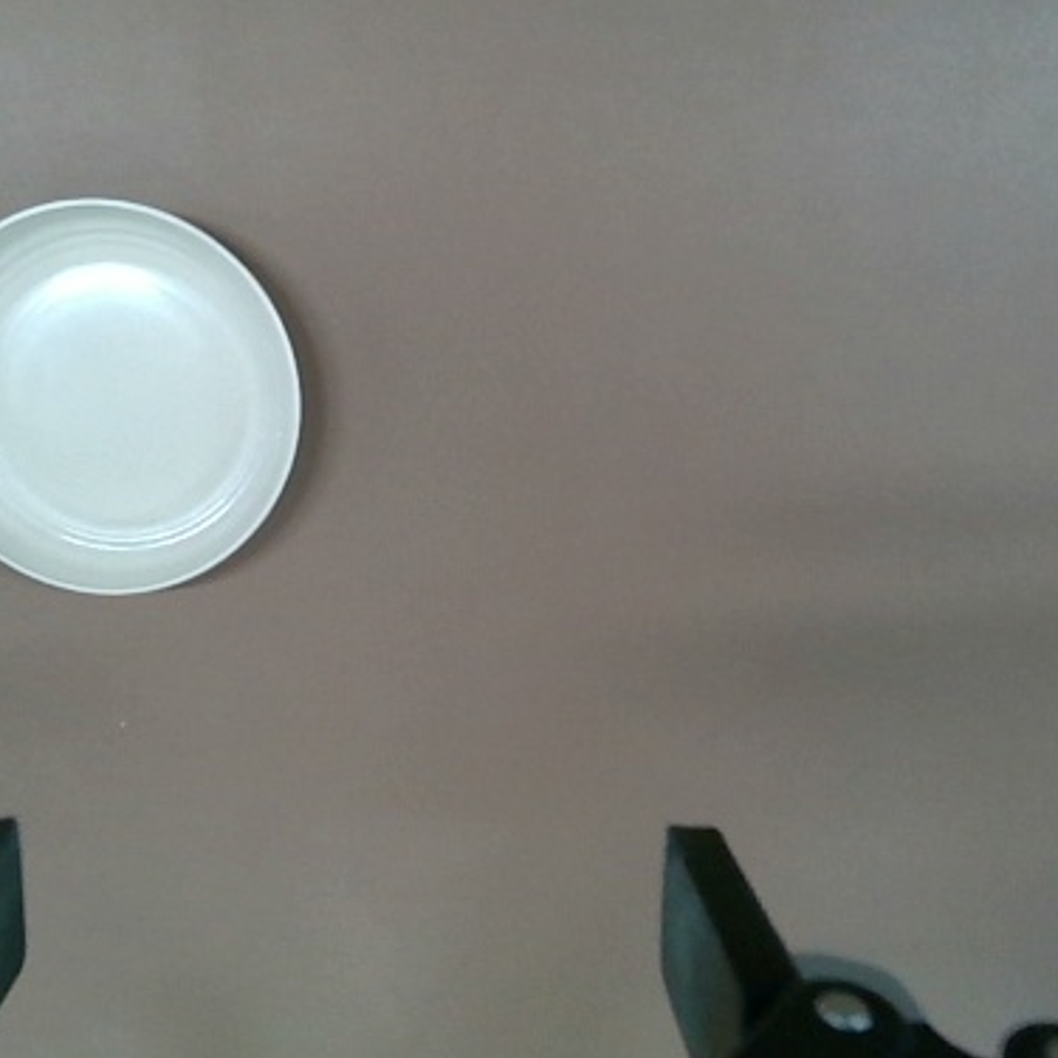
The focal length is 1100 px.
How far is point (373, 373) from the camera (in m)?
0.559
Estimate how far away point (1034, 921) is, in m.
0.605
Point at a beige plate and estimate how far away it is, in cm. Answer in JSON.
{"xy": [102, 396], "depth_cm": 56.0}
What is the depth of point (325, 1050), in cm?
63.5
